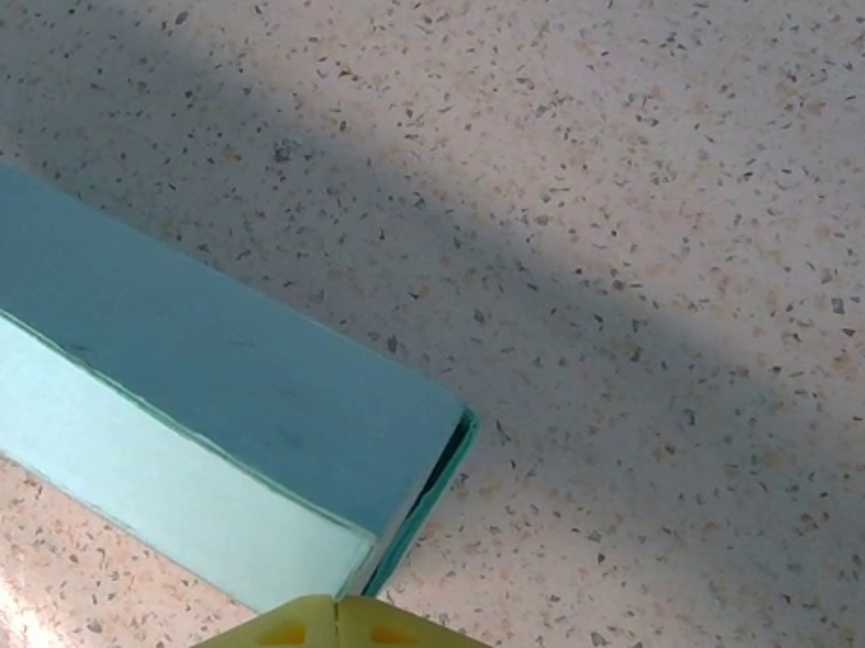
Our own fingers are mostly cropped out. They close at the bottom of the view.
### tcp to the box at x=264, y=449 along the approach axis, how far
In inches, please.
Approx. 0.6 inches

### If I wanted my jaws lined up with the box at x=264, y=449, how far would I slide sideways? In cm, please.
Left: 1.0 centimeters

